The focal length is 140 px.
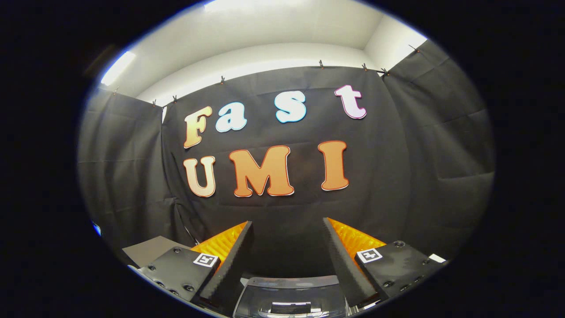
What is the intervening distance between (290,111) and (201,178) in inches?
32.62

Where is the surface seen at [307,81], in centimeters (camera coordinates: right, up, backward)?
(16.1, 71.6, -90.2)

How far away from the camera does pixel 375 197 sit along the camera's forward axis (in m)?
0.763

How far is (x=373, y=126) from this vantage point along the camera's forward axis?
81.0 cm

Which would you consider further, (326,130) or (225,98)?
(225,98)

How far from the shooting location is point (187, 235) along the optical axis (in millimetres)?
924

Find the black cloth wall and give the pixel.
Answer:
(419, 176)

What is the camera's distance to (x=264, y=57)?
3.455ft

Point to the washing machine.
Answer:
(291, 296)

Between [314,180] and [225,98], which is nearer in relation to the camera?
[314,180]

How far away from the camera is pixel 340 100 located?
2.803ft

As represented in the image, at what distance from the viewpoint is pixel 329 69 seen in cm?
90.1

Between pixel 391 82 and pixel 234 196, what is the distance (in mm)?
1694

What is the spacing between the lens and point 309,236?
2.624ft

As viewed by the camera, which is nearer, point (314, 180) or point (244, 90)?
point (314, 180)

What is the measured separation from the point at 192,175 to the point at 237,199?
1.449 ft

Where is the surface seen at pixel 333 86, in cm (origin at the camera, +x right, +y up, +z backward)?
(34.6, 65.9, -87.4)

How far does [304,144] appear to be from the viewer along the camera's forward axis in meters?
0.844

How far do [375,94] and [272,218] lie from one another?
1.284m
